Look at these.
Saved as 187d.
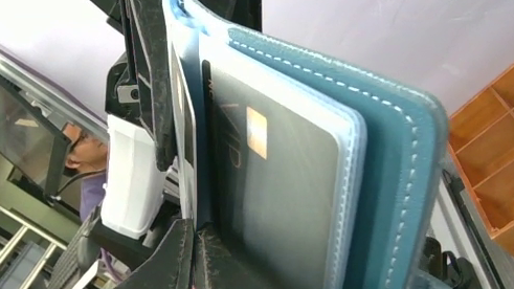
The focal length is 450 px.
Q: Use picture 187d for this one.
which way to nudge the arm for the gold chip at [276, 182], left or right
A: right
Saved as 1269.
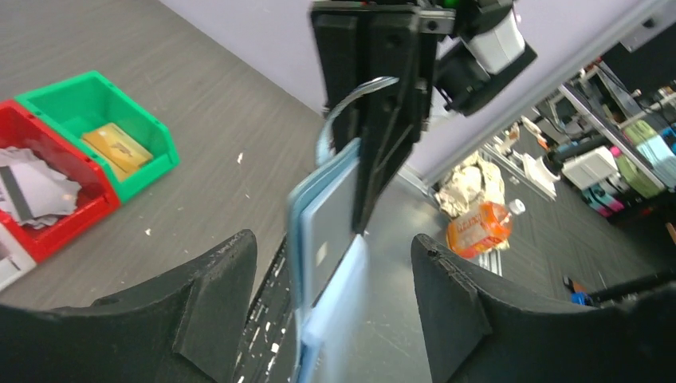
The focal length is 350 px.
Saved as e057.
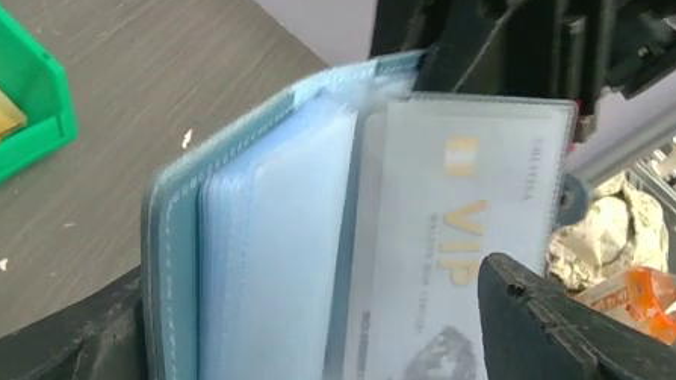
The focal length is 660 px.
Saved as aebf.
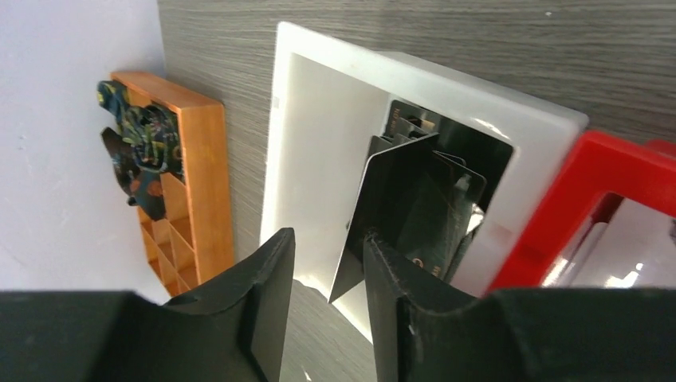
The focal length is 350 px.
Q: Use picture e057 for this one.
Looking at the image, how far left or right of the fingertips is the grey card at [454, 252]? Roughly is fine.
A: right 3 cm
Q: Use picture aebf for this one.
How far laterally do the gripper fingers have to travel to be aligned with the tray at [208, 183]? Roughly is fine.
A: left 14 cm
